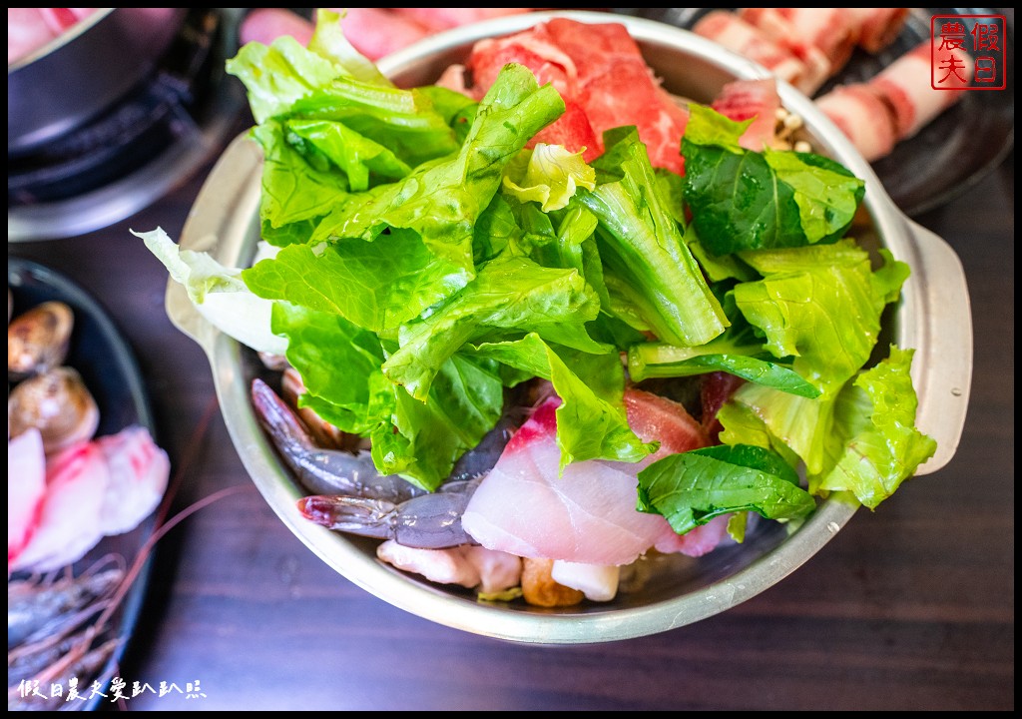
need distance the black plate @ 944,136 to the raw shrimp @ 398,516
Answer:
28.7 centimetres
Is the raw shrimp @ 398,516 more in the foreground than the black plate @ 944,136? Yes or no?
Answer:
yes
Are the camera and the spot at 60,394 separated by more than 80 centimetres? Yes or no?
Answer:
no
Is it the case that the spot at 106,120 is closer to the camera than the metal bowl @ 682,576? Yes or no?
Answer:
no
Is the spot at 869,121 in excess of 20 centimetres from the lens? Yes or no?
Answer:
yes
Guess how far the spot at 348,353 is from the lens.
Answer:
27.1 centimetres
So how far is the spot at 60,394 from the metal bowl @ 682,576?
Answer:
25.2 centimetres
